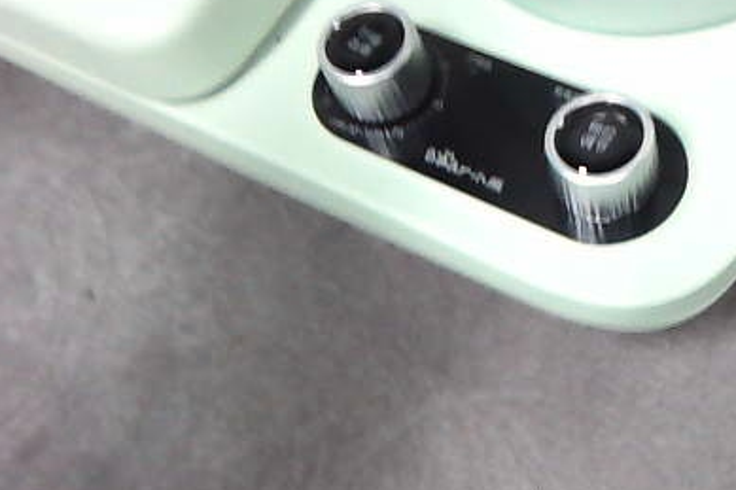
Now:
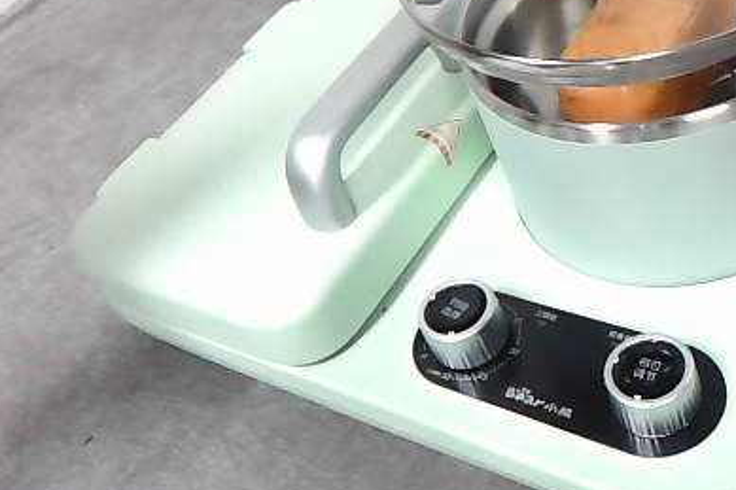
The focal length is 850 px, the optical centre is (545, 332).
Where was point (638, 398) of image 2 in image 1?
[584, 171]
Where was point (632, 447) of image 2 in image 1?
[572, 231]
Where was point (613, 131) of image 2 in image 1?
out of view
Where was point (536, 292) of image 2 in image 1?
[465, 29]
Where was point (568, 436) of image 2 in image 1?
[497, 213]
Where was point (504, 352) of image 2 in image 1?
[425, 105]
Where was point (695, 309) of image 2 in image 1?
[657, 67]
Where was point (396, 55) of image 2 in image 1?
out of view
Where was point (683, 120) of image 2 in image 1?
out of view
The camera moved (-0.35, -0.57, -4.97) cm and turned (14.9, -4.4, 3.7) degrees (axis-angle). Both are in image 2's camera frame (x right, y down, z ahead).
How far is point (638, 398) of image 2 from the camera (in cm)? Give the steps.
Match in image 1: (584, 171)
Lens distortion: small
Without the rotation = (584, 171) rotated by (-14.9, 4.4, -3.7) degrees = (646, 389)
Parallax in y = 389 - 398 = -9 px, too small to triangulate
Estimated depth ≈ 30.0 cm
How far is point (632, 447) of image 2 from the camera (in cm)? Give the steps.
Match in image 1: (572, 231)
Lens distortion: small
Without the rotation = (572, 231) rotated by (-14.9, 4.4, -3.7) degrees = (639, 450)
Parallax in x = 639 - 632 = 7 px, too small to triangulate
Estimated depth ≈ 30.8 cm
